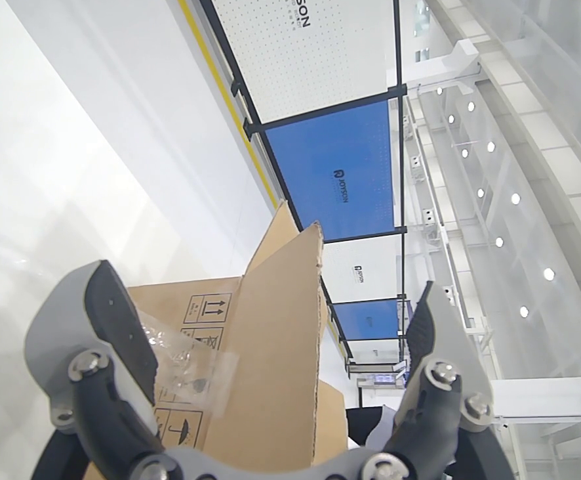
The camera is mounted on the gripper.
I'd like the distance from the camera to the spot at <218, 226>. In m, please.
Depth: 1.880 m.
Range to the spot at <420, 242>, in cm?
835.9 cm.
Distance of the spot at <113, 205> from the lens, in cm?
Depth: 37.2 cm.
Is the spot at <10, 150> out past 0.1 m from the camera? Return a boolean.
True
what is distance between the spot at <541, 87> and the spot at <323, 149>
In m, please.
Roughly 8.725 m in a straight line.
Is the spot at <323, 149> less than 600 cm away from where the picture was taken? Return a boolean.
True
